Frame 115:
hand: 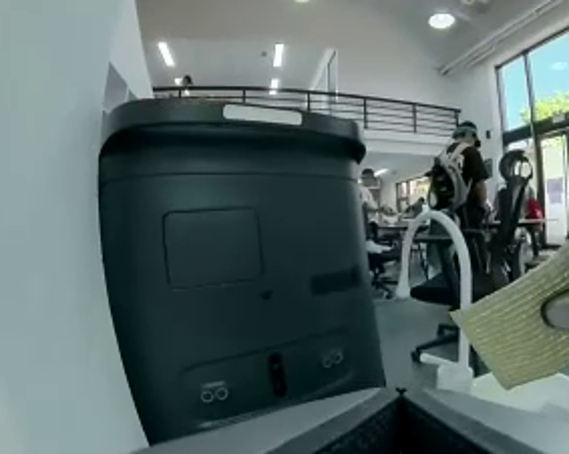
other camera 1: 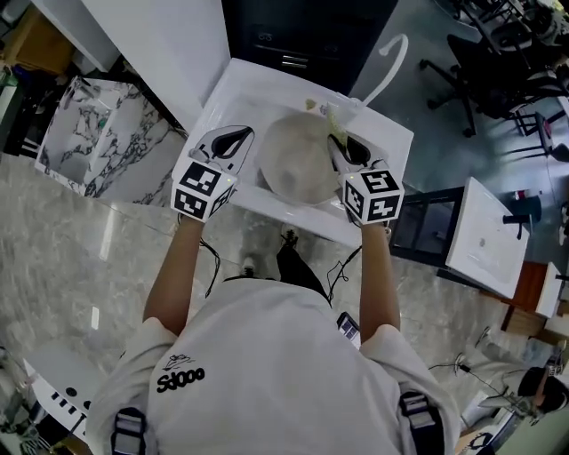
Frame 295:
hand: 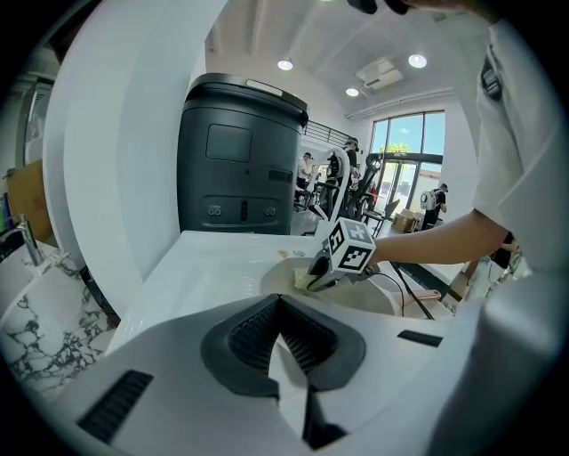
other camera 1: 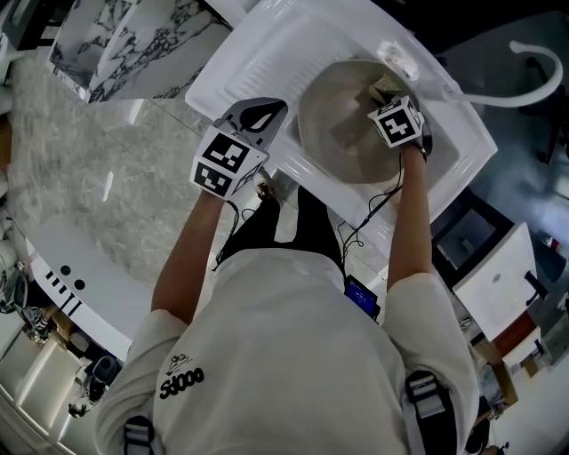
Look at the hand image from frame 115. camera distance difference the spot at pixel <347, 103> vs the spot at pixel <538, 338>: 511 centimeters
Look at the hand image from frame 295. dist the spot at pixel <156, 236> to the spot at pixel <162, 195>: 10 centimeters
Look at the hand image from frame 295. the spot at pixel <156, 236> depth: 25 centimeters
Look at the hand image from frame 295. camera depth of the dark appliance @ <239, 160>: 43 centimeters
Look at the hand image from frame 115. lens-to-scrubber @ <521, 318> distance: 17 centimeters
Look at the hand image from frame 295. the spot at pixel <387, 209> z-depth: 181 centimeters
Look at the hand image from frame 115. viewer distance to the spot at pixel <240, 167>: 51 centimeters
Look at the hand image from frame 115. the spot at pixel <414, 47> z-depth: 517 centimeters
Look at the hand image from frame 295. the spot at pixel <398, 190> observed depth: 359 centimeters
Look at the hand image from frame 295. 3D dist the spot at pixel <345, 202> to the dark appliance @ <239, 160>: 117 centimeters
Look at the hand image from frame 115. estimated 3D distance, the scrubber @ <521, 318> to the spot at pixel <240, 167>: 45 centimeters
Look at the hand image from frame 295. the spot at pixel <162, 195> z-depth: 27 centimeters
